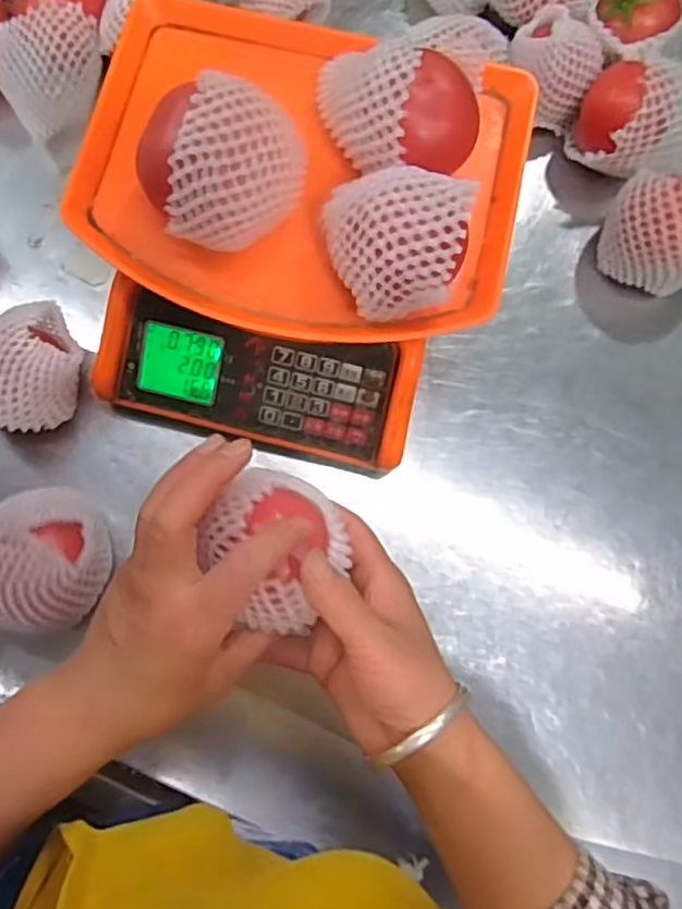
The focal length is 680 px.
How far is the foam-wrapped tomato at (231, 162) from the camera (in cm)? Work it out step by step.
Endpoints: (220, 73), (221, 253)
Physical size ≈ 10.9 cm
Size in the image = sqrt((221 - 220)^2 + (253 - 73)^2) = 180 px
Distance = focal length * physical size / size in the image = 680 * 10.9 / 180 = 41.2 cm
